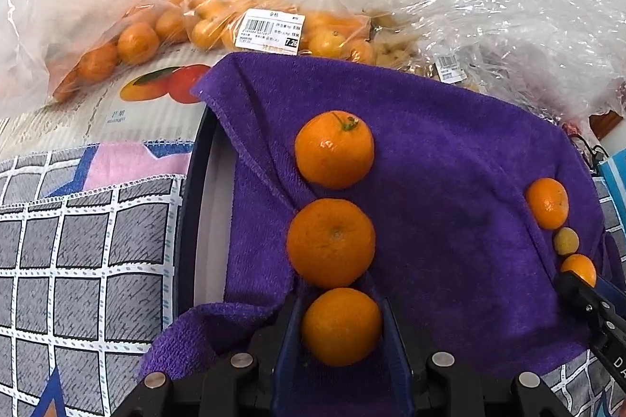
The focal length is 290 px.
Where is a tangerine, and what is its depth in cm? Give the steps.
Position in the image: (331, 237)
Endpoints: (299, 211), (361, 274)
Size in the image = sqrt((361 - 299)**2 + (274 - 211)**2) = 88 px
Real size ~ 3.9 cm
Distance = focal length * real size / size in the image = 290 * 3.9 / 88 = 12.9 cm
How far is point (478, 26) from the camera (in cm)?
18.6
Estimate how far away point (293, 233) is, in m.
0.124
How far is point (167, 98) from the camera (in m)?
0.171
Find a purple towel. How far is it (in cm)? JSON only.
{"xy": [466, 261], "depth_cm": 17.0}
